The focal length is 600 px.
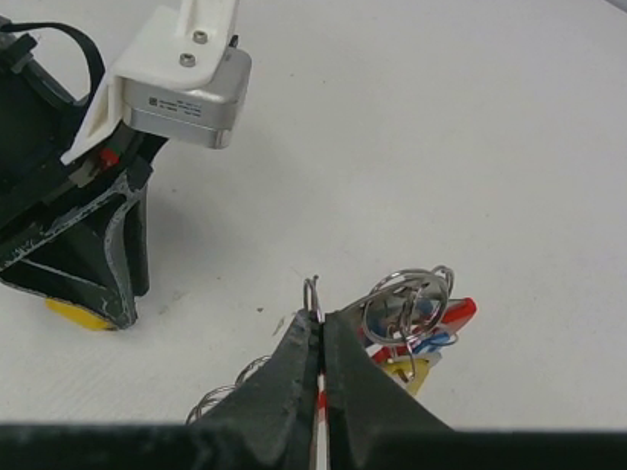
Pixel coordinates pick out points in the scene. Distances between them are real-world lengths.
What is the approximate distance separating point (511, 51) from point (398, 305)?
0.430 m

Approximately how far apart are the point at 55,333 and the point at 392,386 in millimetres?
317

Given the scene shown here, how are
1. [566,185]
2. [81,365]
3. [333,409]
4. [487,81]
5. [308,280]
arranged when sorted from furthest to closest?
1. [487,81]
2. [566,185]
3. [308,280]
4. [81,365]
5. [333,409]

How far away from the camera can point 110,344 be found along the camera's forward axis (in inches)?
14.15

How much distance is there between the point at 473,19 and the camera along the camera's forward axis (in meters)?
0.543

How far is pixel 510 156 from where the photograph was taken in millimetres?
460

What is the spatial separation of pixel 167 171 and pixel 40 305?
12.6 cm

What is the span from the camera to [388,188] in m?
0.435

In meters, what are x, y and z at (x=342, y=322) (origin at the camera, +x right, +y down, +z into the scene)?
(0.007, 0.020, 0.132)

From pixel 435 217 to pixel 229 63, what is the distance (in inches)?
9.26

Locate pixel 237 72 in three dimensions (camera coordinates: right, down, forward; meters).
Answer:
(-0.029, -0.062, 0.230)

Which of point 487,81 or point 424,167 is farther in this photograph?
point 487,81

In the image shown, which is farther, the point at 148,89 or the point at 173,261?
the point at 173,261

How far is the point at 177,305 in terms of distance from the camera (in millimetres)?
376

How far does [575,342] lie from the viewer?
0.380m

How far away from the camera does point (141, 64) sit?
218 mm

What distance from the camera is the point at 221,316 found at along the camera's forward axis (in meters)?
0.374

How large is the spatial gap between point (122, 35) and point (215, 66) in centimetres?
32.1

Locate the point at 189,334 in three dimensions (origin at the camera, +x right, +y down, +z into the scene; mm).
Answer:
(-76, 62, 366)

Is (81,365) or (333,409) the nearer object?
(333,409)

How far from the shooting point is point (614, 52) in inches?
20.97

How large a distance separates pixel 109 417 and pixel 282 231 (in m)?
0.161

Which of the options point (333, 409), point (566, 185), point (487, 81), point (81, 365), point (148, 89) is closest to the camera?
point (333, 409)
